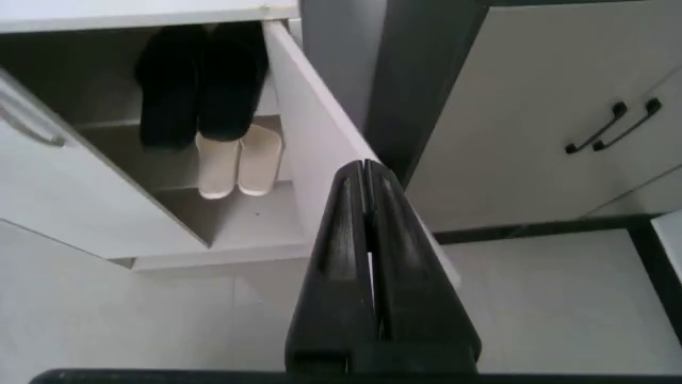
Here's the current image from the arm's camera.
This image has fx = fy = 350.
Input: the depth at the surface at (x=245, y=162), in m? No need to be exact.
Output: 0.75 metres
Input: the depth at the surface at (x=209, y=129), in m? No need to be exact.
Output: 0.50 metres
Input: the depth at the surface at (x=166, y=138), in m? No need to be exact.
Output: 0.49 metres
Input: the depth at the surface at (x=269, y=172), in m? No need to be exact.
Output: 0.74 metres
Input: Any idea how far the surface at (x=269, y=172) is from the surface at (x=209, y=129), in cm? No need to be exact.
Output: 25 centimetres
